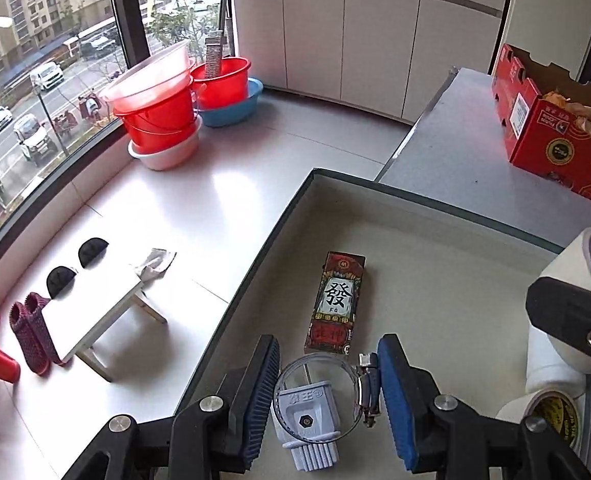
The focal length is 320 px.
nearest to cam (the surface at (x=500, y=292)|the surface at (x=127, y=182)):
the surface at (x=500, y=292)
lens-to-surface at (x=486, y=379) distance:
14.3 centimetres
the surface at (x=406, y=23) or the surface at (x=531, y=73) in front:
the surface at (x=531, y=73)
